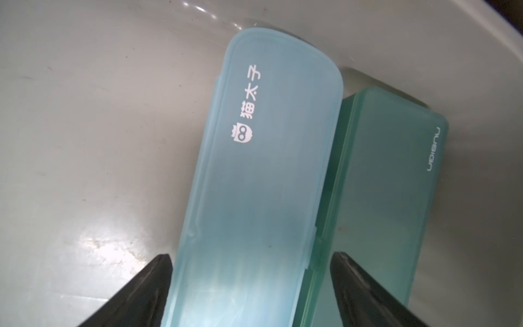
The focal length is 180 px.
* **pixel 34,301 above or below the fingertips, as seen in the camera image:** below
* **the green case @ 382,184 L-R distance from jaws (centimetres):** right by 7
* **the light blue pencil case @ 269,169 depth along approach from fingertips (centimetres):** 2
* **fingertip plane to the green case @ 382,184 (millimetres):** 29
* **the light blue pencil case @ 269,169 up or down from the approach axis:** up
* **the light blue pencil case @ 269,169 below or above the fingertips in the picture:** above
